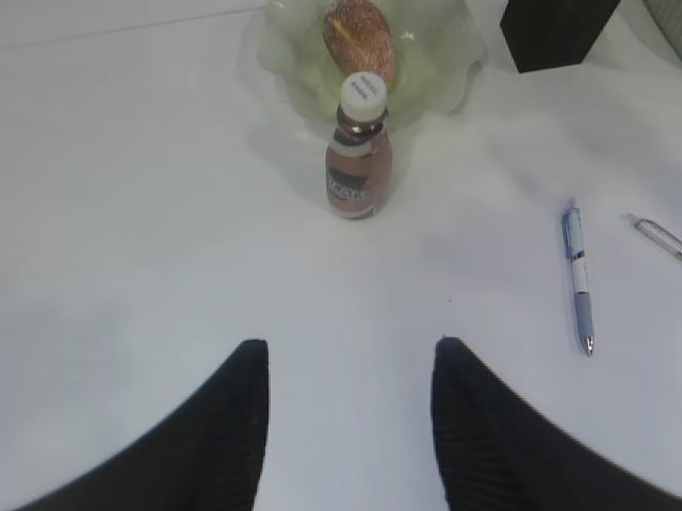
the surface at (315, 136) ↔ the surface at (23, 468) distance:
15.1 inches.
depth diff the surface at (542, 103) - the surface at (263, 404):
17.3 inches.
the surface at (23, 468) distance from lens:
16.5 inches.
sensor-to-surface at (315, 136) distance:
21.0 inches.
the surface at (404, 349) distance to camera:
17.8 inches.
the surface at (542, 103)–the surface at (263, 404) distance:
20.7 inches.
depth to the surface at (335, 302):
18.4 inches.
